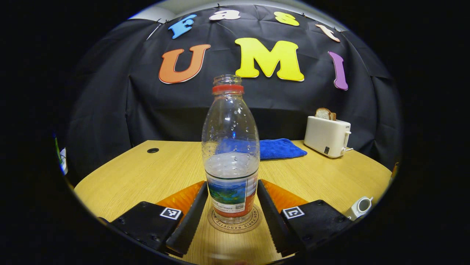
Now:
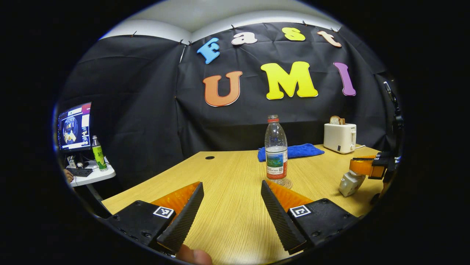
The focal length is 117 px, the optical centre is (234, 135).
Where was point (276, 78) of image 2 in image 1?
[252, 53]
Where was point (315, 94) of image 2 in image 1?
[301, 78]
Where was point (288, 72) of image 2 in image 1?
[269, 49]
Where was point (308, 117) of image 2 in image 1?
[288, 105]
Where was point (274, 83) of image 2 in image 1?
[249, 59]
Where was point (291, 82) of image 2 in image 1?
[271, 61]
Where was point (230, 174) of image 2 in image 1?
[161, 185]
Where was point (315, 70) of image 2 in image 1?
[304, 53]
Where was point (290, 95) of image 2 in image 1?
[268, 74]
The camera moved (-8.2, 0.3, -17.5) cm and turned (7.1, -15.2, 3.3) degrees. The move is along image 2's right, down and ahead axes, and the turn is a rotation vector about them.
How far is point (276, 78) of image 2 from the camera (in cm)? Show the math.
Same point in image 1: (252, 53)
Lens distortion: too large to triangulate
Estimated depth ≈ 63.5 cm
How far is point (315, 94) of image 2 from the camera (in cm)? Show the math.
Same point in image 1: (301, 78)
Lens distortion: too large to triangulate
Estimated depth ≈ 57.9 cm
